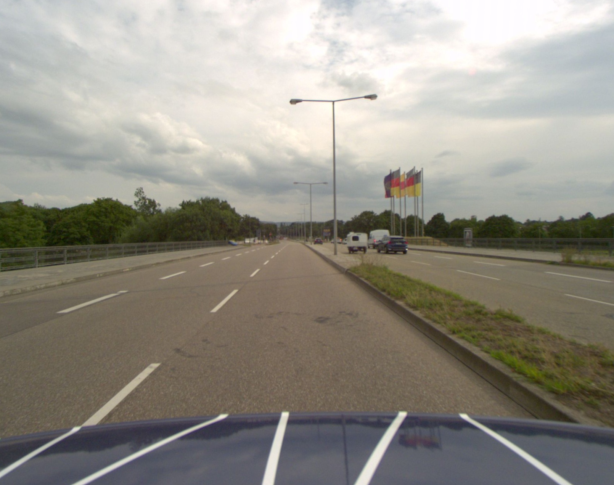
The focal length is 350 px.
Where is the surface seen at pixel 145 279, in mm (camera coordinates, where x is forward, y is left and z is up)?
(14712, 7088, -1586)

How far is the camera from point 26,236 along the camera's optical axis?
71.6 meters

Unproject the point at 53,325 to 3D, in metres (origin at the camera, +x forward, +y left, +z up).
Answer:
(7.02, 5.39, -1.74)

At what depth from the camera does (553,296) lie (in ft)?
32.7

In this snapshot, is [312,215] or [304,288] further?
[312,215]

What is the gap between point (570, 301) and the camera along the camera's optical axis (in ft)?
30.6

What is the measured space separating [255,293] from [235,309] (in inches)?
80.8

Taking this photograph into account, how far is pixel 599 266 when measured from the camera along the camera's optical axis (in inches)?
681

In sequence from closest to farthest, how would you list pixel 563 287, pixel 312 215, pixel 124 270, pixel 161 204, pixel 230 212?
1. pixel 563 287
2. pixel 124 270
3. pixel 312 215
4. pixel 230 212
5. pixel 161 204

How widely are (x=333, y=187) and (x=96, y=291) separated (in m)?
15.1

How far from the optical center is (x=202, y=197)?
68579 mm

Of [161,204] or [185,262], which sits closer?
[185,262]

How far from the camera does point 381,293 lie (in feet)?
27.5

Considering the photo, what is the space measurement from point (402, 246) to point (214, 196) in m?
49.1

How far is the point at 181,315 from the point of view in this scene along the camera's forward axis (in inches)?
298

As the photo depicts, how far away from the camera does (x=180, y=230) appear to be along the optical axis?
54557mm

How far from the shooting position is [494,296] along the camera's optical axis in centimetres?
984

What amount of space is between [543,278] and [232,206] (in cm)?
5837

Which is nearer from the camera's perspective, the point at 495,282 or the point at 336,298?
the point at 336,298

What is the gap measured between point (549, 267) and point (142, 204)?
7463 cm

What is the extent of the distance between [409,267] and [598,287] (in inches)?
290

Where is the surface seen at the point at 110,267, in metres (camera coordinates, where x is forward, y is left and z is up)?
(18.61, 10.99, -1.39)

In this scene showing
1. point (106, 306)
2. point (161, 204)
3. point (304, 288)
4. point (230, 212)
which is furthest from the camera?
point (161, 204)
